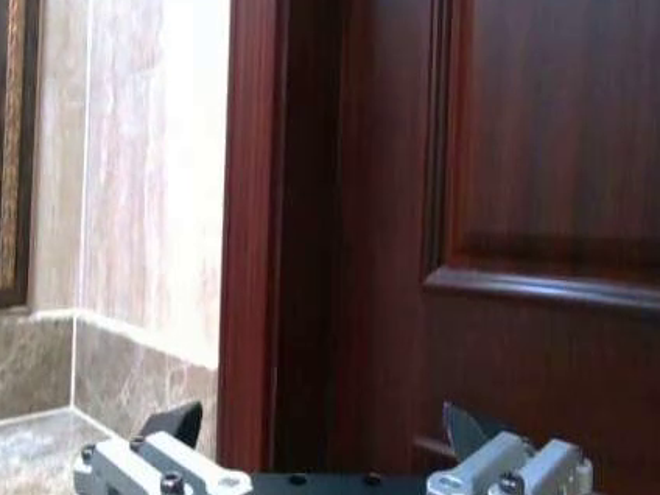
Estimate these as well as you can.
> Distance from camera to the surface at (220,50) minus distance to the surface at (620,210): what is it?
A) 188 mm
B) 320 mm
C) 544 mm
A
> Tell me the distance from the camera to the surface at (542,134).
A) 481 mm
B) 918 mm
A
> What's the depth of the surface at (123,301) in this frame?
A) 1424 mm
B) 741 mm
B
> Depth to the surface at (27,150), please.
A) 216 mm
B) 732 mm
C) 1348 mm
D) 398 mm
B
